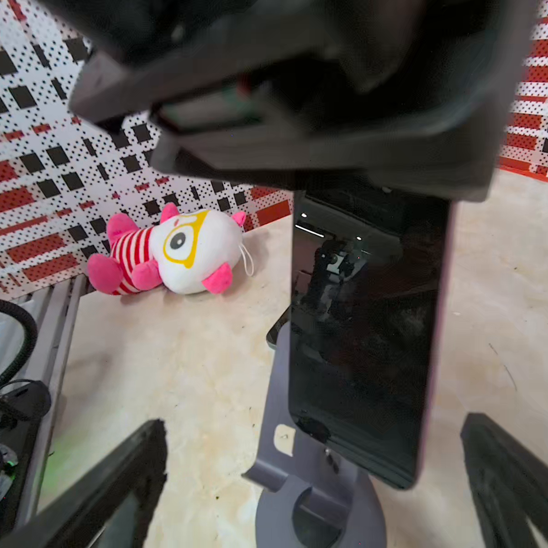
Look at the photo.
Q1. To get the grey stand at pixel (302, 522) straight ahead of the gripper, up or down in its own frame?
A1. down

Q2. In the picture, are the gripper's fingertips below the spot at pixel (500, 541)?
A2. no

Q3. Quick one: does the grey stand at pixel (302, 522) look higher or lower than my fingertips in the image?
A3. lower

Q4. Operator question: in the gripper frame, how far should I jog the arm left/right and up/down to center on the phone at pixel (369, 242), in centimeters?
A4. right: 2.3 cm, then up: 4.2 cm

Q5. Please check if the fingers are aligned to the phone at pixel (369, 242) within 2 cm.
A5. no

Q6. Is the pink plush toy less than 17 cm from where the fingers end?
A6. no

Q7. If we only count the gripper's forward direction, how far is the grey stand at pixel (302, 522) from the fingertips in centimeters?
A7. 4.6 cm

